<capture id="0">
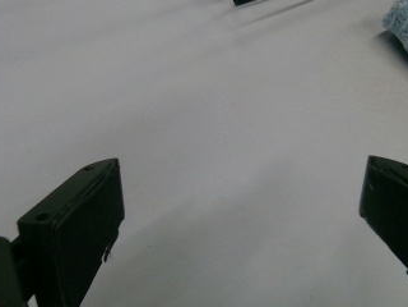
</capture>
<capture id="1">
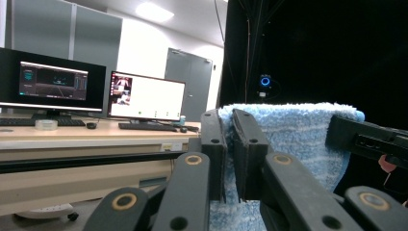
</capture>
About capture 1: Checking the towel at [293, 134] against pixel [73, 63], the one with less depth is the towel at [293, 134].
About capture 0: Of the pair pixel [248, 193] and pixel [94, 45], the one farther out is pixel [94, 45].
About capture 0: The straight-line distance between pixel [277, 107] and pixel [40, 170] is 139mm.
